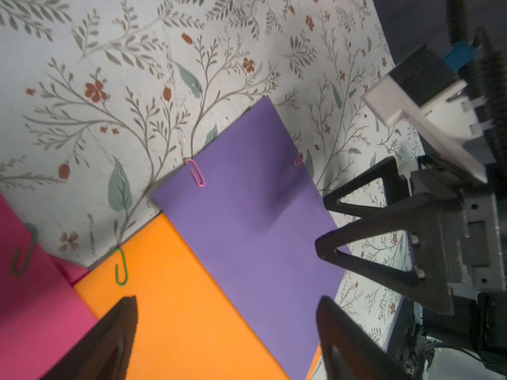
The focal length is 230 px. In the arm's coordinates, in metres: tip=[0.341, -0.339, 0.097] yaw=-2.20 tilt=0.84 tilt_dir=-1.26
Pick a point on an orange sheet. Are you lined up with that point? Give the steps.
Orange sheet: pixel (180, 310)
Where the gripper would land if it went straight down: (163, 274)
Offset right in the image ≈ 0.015 m
Offset up in the image ≈ -0.025 m
Image right, in the arm's axes = (cos(yaw), sin(yaw)) = (cos(-2.20), sin(-2.20)) = (-0.589, -0.808)
Image up, in the arm's axes = (-sin(yaw), cos(yaw)) = (0.808, -0.589)
Move = offset right × image right + offset up × image up = 0.015 × (-0.589, -0.808) + (-0.025) × (0.808, -0.589) = (-0.029, 0.003) m
Target = tip + move = (0.341, -0.339) + (-0.029, 0.003) = (0.312, -0.336) m
Distance to move = √((-0.029)² + 0.003²) = 0.029 m
Lined up (within 0.02 m)? 0.029 ≥ 0.02, so no
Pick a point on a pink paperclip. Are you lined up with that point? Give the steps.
Pink paperclip: pixel (194, 175)
Where the gripper would land if it went straight down: (163, 274)
Offset right in the image ≈ 0.022 m
Offset up in the image ≈ 0.067 m
Image right, in the arm's axes = (cos(yaw), sin(yaw)) = (cos(-2.20), sin(-2.20)) = (-0.589, -0.808)
Image up, in the arm's axes = (-sin(yaw), cos(yaw)) = (0.808, -0.589)
Move = offset right × image right + offset up × image up = 0.022 × (-0.589, -0.808) + 0.067 × (0.808, -0.589) = (0.041, -0.057) m
Target = tip + move = (0.341, -0.339) + (0.041, -0.057) = (0.382, -0.396) m
Distance to move = √(0.041² + (-0.057)²) = 0.070 m
Lined up (within 0.02 m)? 0.070 ≥ 0.02, so no
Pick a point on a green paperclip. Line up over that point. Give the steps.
Green paperclip: pixel (121, 267)
Where the gripper would land if it went straight down: (163, 274)
Offset right in the image ≈ -0.027 m
Offset up in the image ≈ 0.006 m
Image right, in the arm's axes = (cos(yaw), sin(yaw)) = (cos(-2.20), sin(-2.20)) = (-0.589, -0.808)
Image up, in the arm's axes = (-sin(yaw), cos(yaw)) = (0.808, -0.589)
Move = offset right × image right + offset up × image up = -0.027 × (-0.589, -0.808) + 0.006 × (0.808, -0.589) = (0.021, 0.018) m
Target = tip + move = (0.341, -0.339) + (0.021, 0.018) = (0.362, -0.321) m
Distance to move = √(0.021² + 0.018²) = 0.028 m
Lined up already (within 0.02 m)? 0.028 ≥ 0.02, so no
